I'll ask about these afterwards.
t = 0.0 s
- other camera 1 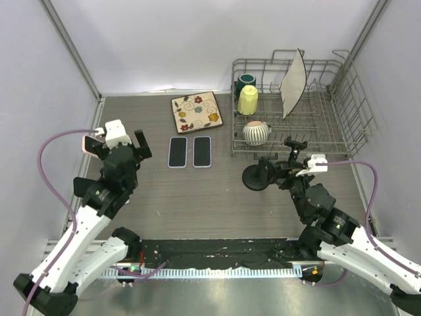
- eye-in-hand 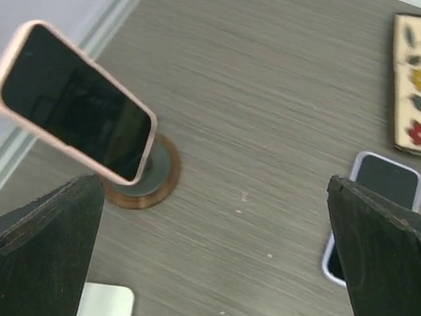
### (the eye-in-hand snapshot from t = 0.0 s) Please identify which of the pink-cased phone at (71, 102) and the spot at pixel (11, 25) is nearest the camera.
The pink-cased phone at (71, 102)

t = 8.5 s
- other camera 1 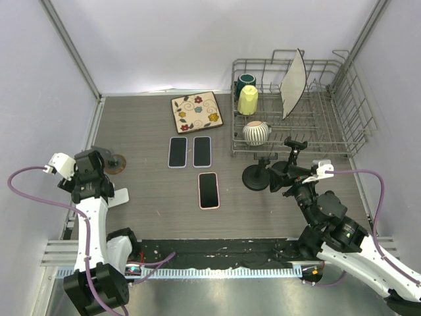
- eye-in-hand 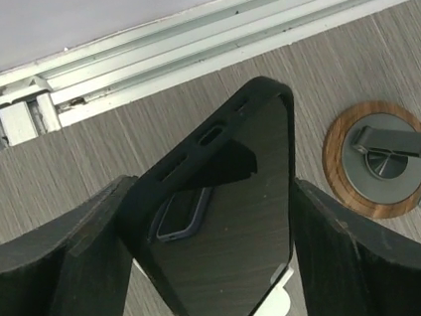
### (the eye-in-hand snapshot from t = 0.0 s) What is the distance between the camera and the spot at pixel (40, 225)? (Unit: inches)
Around 3.9 inches

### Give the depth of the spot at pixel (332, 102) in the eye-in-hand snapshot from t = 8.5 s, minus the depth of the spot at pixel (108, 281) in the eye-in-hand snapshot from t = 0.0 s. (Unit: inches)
-3.2 inches

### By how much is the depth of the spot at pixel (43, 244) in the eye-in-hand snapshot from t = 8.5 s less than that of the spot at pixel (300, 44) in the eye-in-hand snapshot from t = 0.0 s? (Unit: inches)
16.6 inches

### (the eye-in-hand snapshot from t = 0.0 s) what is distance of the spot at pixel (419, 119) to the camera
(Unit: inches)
Around 17.7 inches

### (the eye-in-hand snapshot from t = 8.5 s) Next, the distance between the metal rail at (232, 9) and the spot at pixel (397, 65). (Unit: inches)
Around 5.9 inches

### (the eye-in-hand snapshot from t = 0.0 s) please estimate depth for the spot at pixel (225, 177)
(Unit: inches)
Around 17.0 inches

